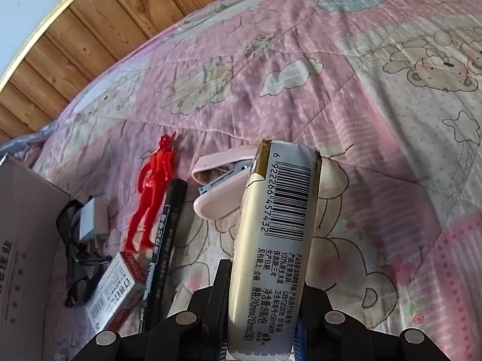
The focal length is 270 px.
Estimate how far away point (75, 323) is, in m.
0.20
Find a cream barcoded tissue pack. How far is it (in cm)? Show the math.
Location: (275, 249)
Endpoints: (234, 246), (308, 257)
Size in pixels = √((308 − 234)² + (257 − 246)²) = 75 px
Real size ≈ 2.3 cm
Depth = focal length × real size ÷ size in pixels = 270 × 2.3 ÷ 75 = 8.3 cm
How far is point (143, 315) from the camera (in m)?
0.16
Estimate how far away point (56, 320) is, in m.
0.22
